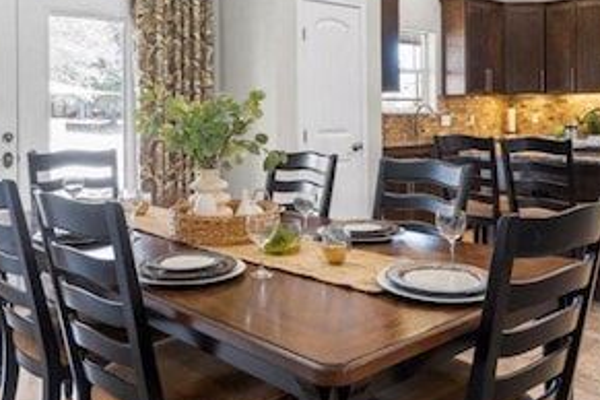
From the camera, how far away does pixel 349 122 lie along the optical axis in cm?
503

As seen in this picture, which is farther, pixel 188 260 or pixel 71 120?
pixel 71 120

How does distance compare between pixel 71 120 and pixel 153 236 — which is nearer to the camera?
pixel 153 236

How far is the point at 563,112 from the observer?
24.4ft

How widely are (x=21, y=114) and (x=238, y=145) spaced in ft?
7.81

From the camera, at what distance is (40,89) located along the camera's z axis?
4172mm

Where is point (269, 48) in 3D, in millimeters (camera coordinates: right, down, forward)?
(-217, -1075, 4512)

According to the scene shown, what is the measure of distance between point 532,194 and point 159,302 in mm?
2788

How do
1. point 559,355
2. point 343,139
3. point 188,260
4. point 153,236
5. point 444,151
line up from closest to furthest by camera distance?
1. point 559,355
2. point 188,260
3. point 153,236
4. point 444,151
5. point 343,139

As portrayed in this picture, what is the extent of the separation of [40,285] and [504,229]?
1.44 metres

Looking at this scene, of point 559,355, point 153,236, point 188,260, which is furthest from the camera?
point 153,236

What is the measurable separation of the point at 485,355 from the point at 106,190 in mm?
2402

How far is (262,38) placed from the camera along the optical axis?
14.9 feet

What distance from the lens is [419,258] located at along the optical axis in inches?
83.9

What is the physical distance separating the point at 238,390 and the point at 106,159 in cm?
188

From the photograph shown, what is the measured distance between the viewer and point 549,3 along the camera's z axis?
23.2 ft

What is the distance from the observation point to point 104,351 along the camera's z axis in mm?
1753

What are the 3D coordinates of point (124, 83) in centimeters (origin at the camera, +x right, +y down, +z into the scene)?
(-124, -83, 456)

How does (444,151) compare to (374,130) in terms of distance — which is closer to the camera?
(444,151)

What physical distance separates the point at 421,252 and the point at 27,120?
9.72 feet

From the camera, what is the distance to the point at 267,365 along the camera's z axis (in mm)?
1537

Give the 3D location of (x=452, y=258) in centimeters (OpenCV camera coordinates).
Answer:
(48, 18, 212)

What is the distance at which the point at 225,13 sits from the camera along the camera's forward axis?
4.87 m
